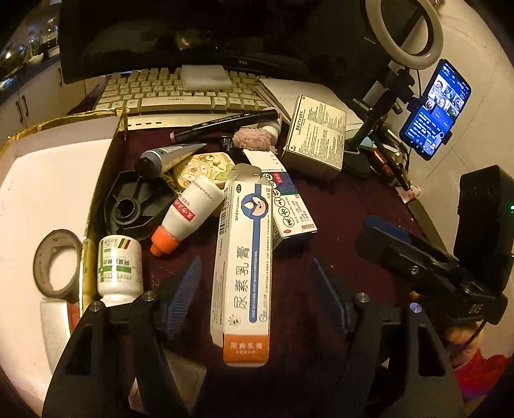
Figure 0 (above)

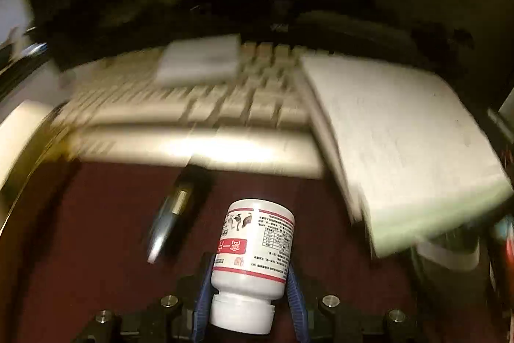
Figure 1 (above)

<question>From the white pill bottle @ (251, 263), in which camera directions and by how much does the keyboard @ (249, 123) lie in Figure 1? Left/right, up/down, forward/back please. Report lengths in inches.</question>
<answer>left by 0.1 inches, up by 3.5 inches, forward by 3.4 inches</answer>
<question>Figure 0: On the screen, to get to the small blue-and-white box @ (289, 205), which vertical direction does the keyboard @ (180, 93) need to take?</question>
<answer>down</answer>
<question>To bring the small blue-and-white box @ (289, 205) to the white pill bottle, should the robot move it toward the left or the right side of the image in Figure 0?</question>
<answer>left</answer>
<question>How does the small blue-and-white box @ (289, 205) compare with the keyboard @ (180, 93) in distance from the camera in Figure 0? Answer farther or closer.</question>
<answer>closer</answer>
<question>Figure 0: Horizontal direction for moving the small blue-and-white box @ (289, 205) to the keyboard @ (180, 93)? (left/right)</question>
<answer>left</answer>
